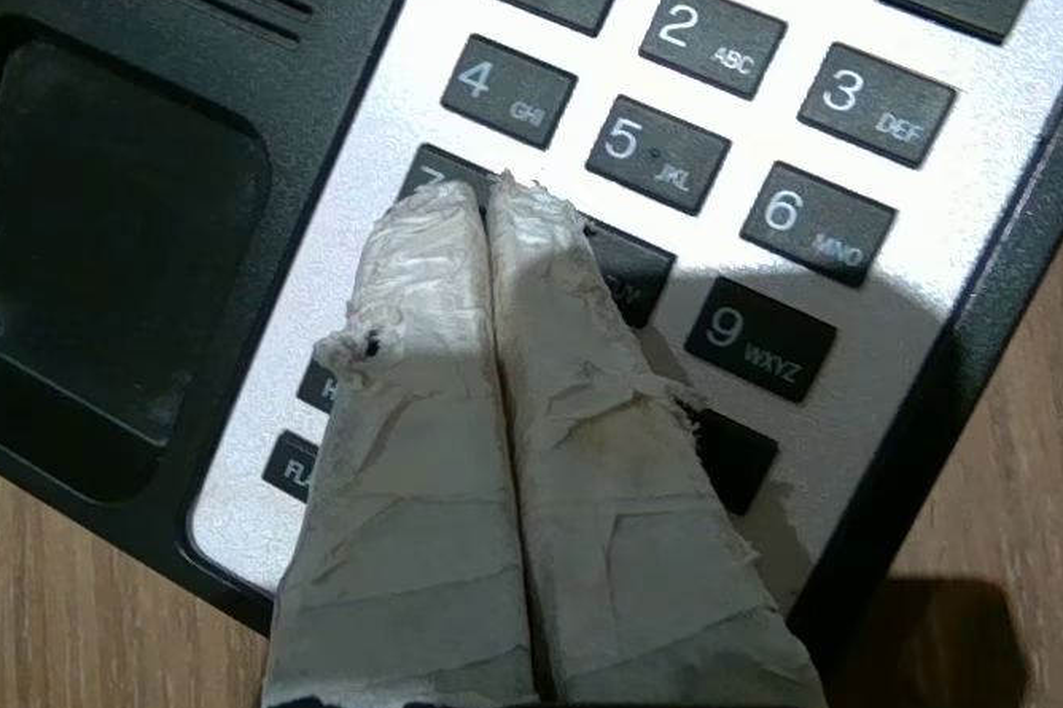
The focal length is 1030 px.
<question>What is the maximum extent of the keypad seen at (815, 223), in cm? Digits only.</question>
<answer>1.5</answer>
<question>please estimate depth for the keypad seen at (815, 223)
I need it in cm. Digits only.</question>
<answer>12.1</answer>
